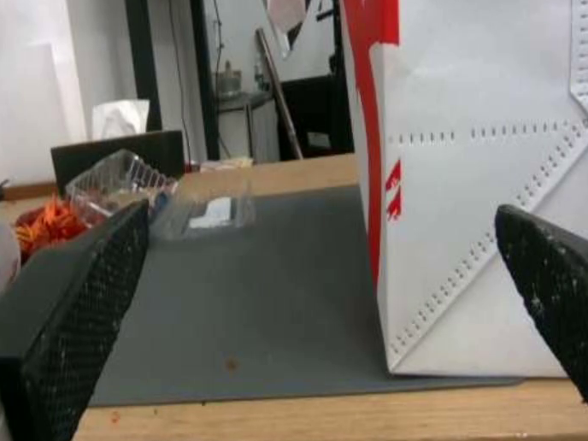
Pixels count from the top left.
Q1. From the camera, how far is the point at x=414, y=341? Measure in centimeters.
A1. 22.6 centimeters

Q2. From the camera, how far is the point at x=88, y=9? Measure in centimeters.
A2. 88.6 centimeters

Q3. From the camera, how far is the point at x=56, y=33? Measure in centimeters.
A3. 83.6 centimeters

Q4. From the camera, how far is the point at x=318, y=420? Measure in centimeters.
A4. 22.1 centimeters

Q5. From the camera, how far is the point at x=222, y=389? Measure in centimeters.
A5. 25.1 centimeters

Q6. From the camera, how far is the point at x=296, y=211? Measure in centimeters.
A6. 54.4 centimeters

